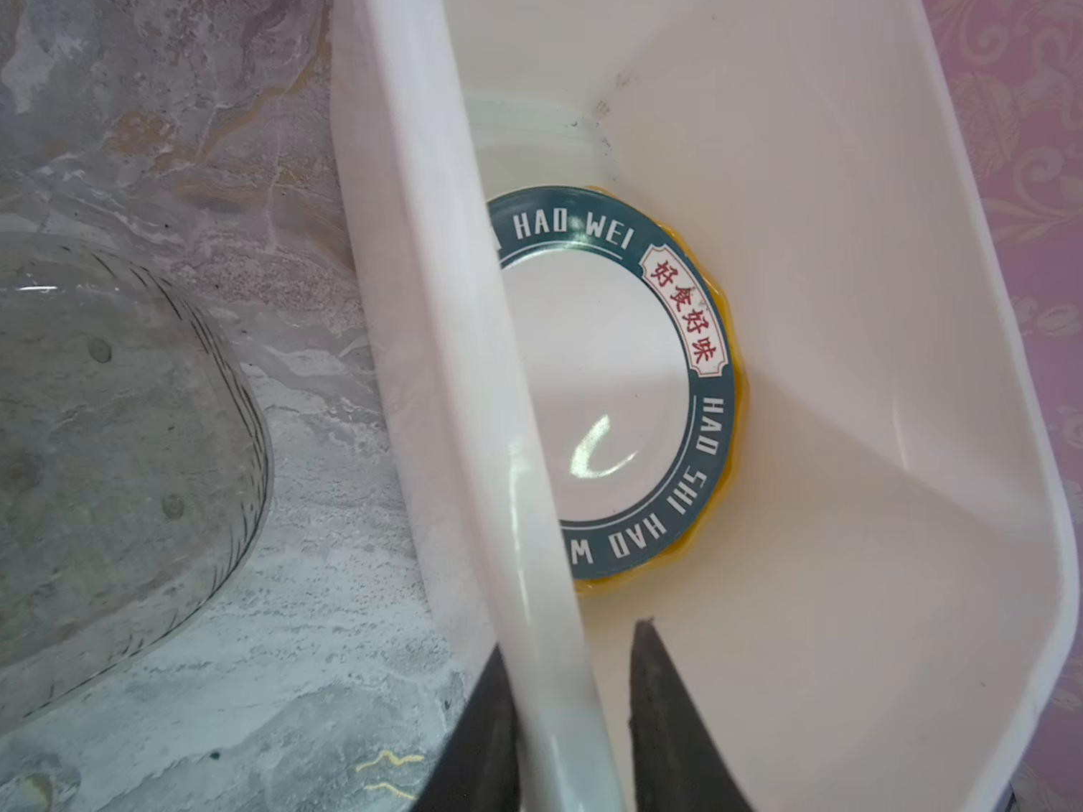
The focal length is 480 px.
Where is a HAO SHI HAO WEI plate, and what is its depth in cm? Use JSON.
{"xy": [625, 350], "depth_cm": 26.4}
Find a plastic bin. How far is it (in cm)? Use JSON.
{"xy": [721, 83], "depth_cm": 24.5}
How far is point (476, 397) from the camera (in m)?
0.081
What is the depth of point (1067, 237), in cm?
34.2
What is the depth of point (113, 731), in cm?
17.2
